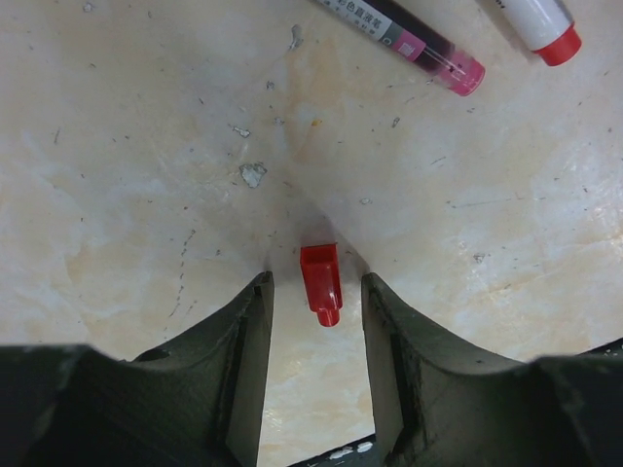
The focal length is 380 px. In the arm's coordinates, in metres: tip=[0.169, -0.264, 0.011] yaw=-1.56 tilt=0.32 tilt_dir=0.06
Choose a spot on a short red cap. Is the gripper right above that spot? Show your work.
Short red cap: pixel (563, 49)
Spot straight below the gripper: (318, 283)
Offset right in the image ≈ 0.063 m
Offset up in the image ≈ 0.084 m
Image right, in the arm's axes = (cos(yaw), sin(yaw)) = (cos(-1.56), sin(-1.56)) = (0.011, -1.000)
Image up, in the arm's axes = (-sin(yaw), cos(yaw)) = (1.000, 0.011)
Move = offset right · image right + offset up · image up = 0.063 · (0.011, -1.000) + 0.084 · (1.000, 0.011) = (0.085, -0.062) m
New position = tip + move = (0.169, -0.264) + (0.085, -0.062) = (0.254, -0.326) m
Length of the move = √(0.085² + (-0.062)²) = 0.105 m
Lined up (within 0.02 m)? 0.105 ≥ 0.02, so no
